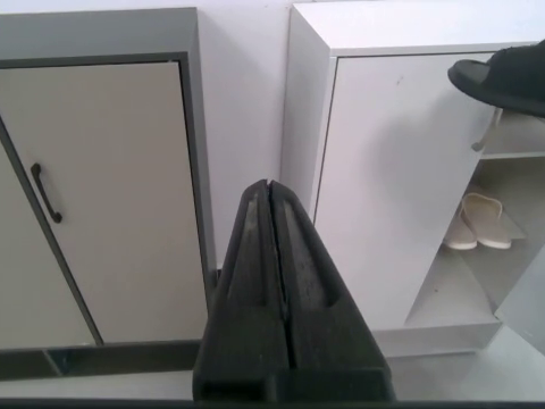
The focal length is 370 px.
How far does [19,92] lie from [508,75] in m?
0.514

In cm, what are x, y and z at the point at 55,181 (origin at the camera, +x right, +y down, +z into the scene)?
(-31.8, -3.4, 52.3)

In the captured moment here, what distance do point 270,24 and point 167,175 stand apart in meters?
0.353

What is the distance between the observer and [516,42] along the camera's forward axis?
1.582ft

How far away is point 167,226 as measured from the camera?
1.963 ft

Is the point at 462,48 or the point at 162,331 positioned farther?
the point at 162,331

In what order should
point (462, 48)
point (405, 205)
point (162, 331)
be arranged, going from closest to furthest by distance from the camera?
point (462, 48) → point (405, 205) → point (162, 331)

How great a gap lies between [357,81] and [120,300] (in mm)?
569

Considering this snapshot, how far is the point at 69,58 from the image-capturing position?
425mm

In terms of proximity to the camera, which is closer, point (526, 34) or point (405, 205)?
point (526, 34)

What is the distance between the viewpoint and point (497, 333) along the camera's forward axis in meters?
1.004

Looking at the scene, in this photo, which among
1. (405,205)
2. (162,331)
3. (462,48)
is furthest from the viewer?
(162,331)

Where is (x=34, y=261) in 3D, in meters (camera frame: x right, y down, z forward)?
(-0.415, 0.100, 0.619)

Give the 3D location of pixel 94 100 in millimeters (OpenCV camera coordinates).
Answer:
(-224, -131, 456)

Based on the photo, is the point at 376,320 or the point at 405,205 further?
the point at 376,320

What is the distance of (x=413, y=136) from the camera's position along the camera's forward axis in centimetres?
54.9

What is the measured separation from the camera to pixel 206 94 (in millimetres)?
748

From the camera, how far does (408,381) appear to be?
0.933 metres

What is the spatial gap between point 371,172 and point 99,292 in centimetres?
53.2

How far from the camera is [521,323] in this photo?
33.37 inches

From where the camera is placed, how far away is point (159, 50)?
1.437ft

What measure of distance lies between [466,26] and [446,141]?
153mm

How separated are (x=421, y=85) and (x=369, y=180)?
15.1 cm
